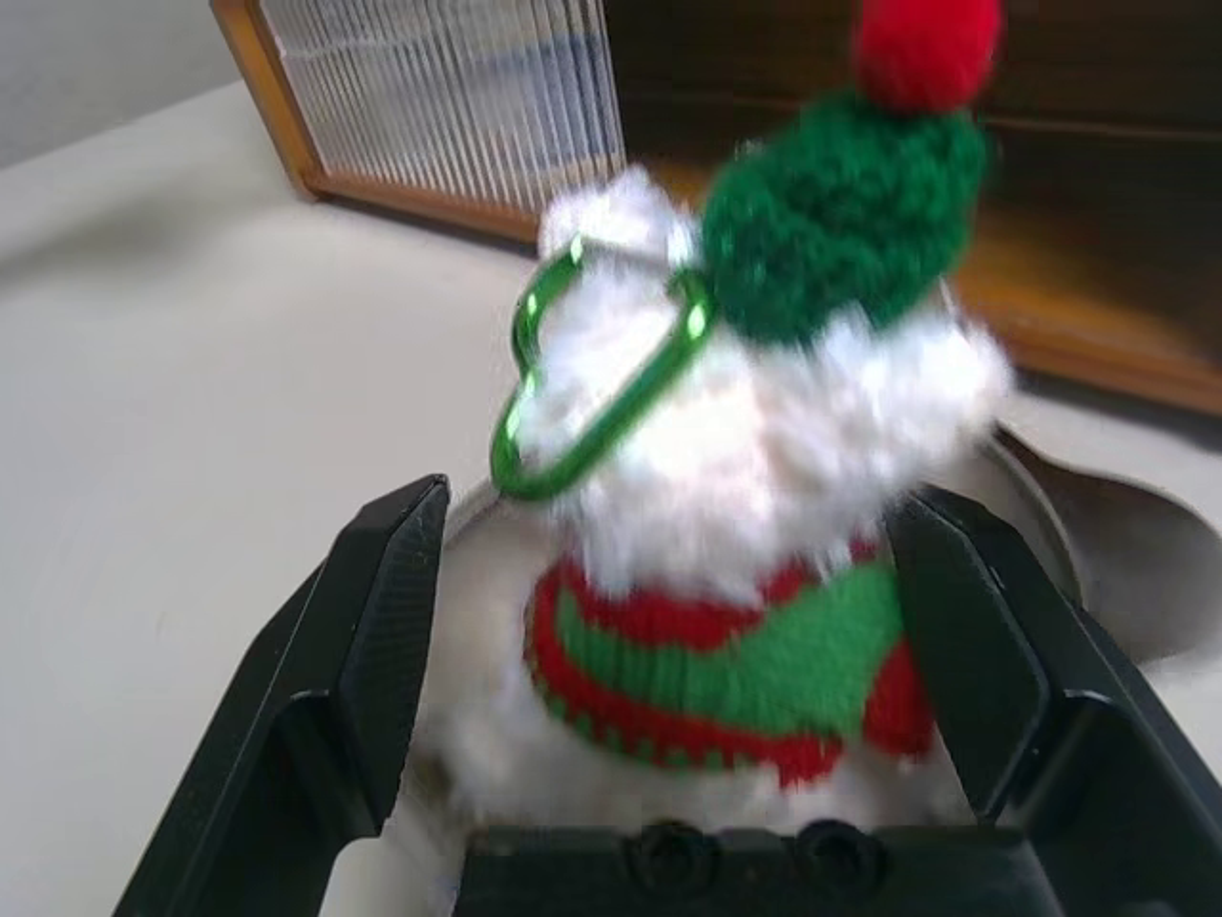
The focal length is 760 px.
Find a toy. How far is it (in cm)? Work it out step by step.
Position in the image: (749, 371)
Endpoints: (522, 384), (975, 441)
Size in pixels = sqrt((975 - 522)^2 + (441 - 384)^2) = 457 px
Real size ≈ 6.0 cm
Distance from the camera = focal length * real size / size in pixels = 760 * 6.0 / 457 = 10.0 cm
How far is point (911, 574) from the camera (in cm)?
9.5
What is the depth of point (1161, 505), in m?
0.142
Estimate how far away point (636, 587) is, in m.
0.110
